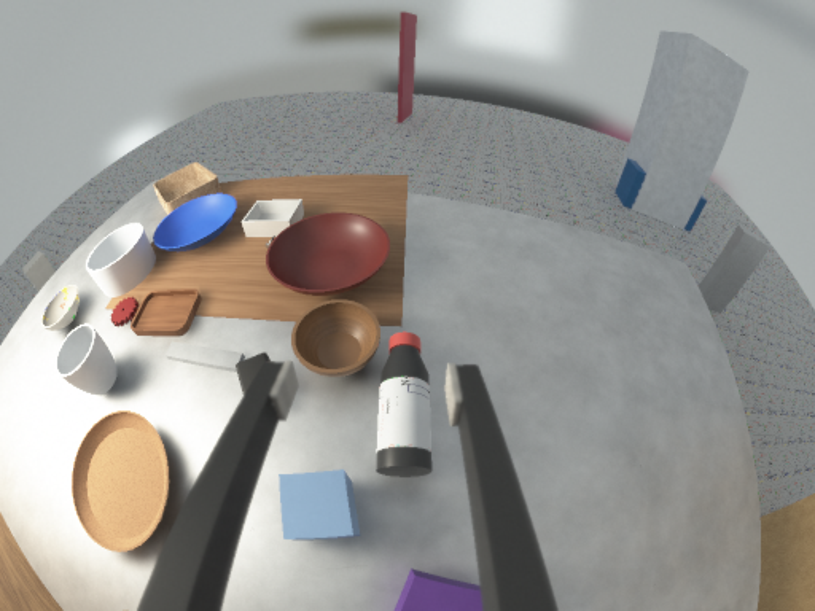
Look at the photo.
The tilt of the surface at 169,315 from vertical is 90 degrees.
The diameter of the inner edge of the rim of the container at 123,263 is 11.2 cm.
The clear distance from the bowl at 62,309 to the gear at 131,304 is 9.1 cm.
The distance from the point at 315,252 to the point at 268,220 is 9.6 cm.
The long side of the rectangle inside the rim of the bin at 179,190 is 16.6 cm.
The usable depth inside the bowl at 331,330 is 2.9 cm.
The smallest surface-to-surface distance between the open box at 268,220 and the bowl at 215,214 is 2.3 cm.
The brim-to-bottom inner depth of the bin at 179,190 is 4.0 cm.
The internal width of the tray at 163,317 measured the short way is 6.3 cm.
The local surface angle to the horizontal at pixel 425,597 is 0 degrees.
